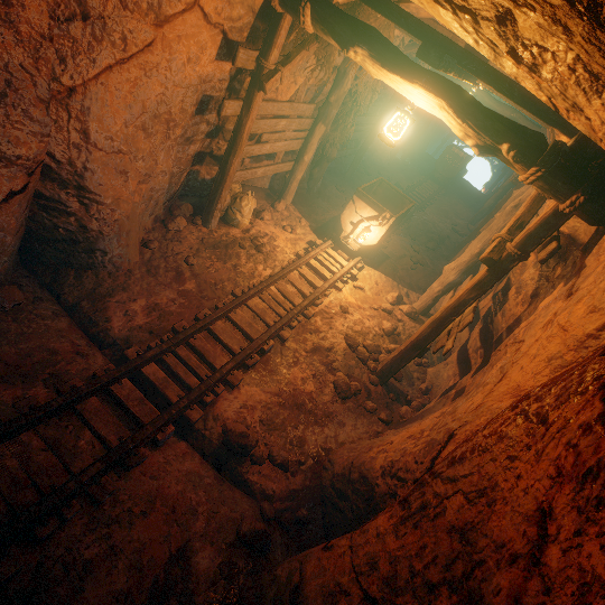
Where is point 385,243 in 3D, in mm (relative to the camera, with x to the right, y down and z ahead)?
(2212, -1581, 9389)

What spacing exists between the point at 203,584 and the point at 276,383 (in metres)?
2.39

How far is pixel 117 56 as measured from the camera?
3.59 metres

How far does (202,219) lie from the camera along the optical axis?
666 centimetres

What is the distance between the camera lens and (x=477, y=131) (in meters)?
3.61

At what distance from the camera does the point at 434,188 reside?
14434 mm

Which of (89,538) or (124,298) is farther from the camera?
(124,298)

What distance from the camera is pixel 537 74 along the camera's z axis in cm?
222

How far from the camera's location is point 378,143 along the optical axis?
43.9 feet

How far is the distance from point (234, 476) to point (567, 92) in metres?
4.55

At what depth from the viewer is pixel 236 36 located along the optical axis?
185 inches

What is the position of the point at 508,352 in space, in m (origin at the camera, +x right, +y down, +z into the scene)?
(2.26, 0.54, 3.95)

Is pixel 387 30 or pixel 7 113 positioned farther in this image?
pixel 387 30

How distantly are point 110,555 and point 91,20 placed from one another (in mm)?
4597

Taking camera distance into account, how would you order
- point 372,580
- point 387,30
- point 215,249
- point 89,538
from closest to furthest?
point 372,580 → point 89,538 → point 387,30 → point 215,249

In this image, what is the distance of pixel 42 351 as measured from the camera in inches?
151

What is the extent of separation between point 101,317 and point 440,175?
14005 millimetres

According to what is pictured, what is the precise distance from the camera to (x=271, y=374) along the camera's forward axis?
17.3 feet

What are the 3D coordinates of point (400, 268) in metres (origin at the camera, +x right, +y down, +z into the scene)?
(2.54, -0.91, 9.23)

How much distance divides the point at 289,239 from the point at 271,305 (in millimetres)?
2368

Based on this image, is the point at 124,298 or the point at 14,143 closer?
the point at 14,143

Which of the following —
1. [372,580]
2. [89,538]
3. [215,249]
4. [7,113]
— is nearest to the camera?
[372,580]

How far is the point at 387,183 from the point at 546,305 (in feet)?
17.3
